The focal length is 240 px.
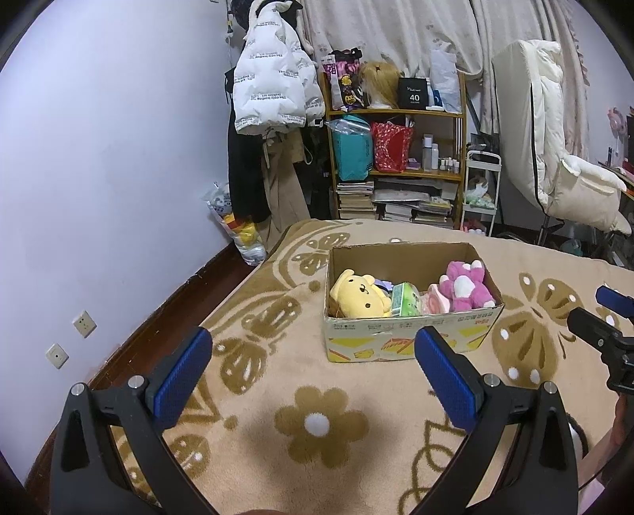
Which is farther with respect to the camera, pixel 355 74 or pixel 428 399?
pixel 355 74

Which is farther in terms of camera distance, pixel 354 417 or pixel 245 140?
pixel 245 140

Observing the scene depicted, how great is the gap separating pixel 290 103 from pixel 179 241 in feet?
2.701

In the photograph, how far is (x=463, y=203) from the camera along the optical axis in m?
1.052

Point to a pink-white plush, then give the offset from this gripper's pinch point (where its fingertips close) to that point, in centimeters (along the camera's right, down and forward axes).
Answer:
(466, 286), offset (21.8, 0.5, 16.8)

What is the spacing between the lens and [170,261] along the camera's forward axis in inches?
41.84

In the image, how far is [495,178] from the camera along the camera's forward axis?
106.2cm

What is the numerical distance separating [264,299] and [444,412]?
1.260ft

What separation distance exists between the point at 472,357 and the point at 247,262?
127.9 centimetres

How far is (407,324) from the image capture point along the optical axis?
0.873 feet

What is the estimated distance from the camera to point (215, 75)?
1022mm

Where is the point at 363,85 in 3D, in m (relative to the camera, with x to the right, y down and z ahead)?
(0.255, -0.879, 1.001)

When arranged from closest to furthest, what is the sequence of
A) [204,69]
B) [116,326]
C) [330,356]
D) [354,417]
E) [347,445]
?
1. [347,445]
2. [354,417]
3. [330,356]
4. [116,326]
5. [204,69]

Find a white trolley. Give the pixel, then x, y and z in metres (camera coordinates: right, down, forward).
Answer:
[482,186], at (0.879, -0.373, 1.014)

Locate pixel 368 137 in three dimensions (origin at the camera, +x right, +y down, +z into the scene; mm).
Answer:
(265, -580, 1050)

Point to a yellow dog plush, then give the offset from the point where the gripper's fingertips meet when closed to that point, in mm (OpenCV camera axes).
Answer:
(359, 294), offset (60, 12, 183)

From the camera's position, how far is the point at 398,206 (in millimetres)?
1232

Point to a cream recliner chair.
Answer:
[567,159]

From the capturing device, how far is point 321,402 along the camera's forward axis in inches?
11.28

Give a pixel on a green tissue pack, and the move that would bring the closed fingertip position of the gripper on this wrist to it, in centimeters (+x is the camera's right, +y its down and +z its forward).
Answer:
(405,301), offset (12.5, 2.4, 18.1)

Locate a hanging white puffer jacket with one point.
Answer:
[274,87]

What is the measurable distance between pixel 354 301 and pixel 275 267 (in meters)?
0.313

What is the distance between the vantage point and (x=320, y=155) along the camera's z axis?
128.2 cm
